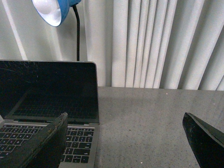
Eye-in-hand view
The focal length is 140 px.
fingertip offset to the blue-shaded lamp seen at (57, 10) (inches): 5.9 left; 2.3 up; 12.9 forward
